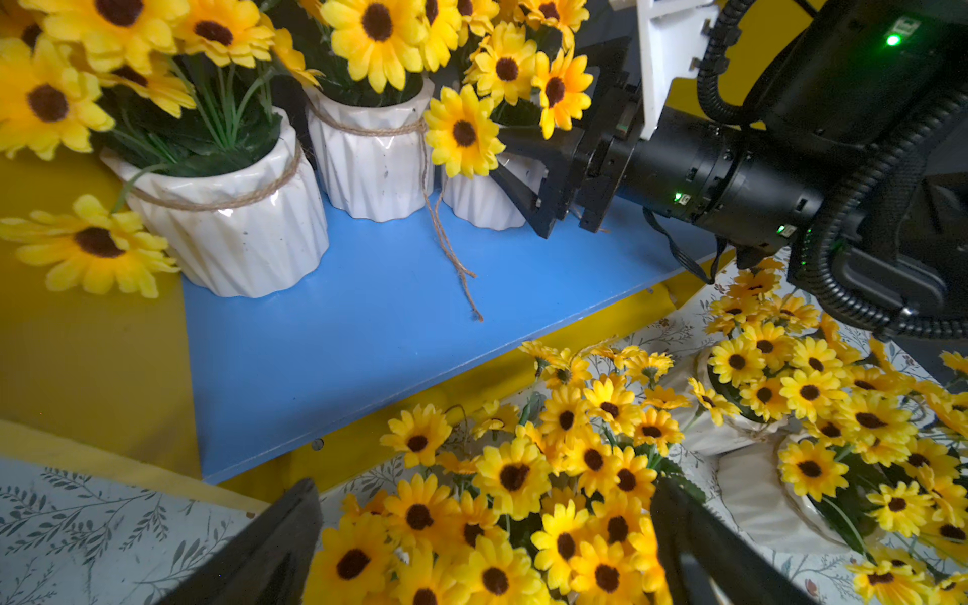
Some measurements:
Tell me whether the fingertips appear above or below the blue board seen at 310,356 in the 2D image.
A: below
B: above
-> A
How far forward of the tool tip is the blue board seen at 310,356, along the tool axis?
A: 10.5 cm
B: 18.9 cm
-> A
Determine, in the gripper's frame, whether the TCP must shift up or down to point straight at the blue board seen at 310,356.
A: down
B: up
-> A
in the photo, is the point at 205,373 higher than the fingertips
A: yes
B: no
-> A
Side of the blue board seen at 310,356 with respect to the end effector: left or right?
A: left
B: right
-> A
